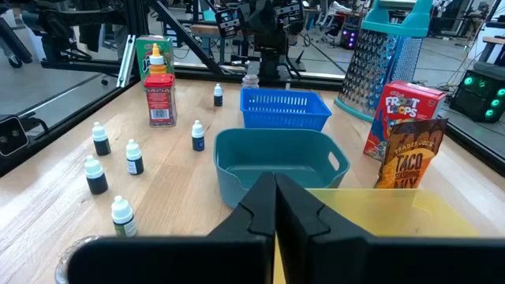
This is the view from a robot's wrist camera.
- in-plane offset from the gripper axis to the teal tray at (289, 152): Right 1.8 inches and down 3.5 inches
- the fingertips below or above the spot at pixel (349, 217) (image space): Above
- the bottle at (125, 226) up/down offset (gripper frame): Down 4.1 inches
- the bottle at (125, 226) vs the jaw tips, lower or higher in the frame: Lower
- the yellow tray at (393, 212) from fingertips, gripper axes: Right 5.1 inches, down 3.9 inches and forward 4.5 inches
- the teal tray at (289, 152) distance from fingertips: 10.3 inches
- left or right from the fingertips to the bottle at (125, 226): Left
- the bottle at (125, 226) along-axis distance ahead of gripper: 4.0 inches
